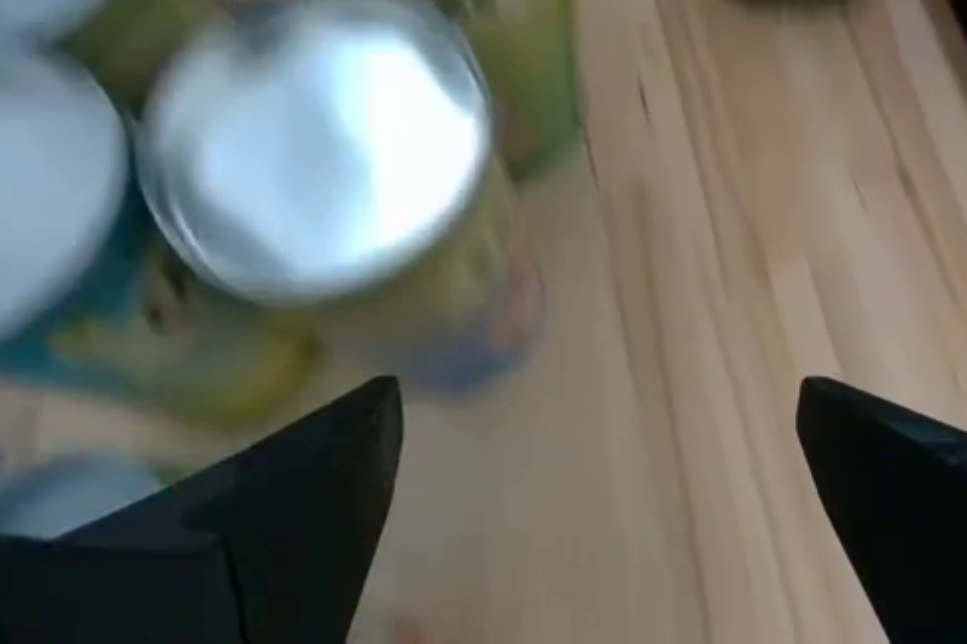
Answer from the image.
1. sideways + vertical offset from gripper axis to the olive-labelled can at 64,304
4.1 inches left, 0.4 inches up
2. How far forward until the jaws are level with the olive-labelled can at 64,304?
about 0.7 inches
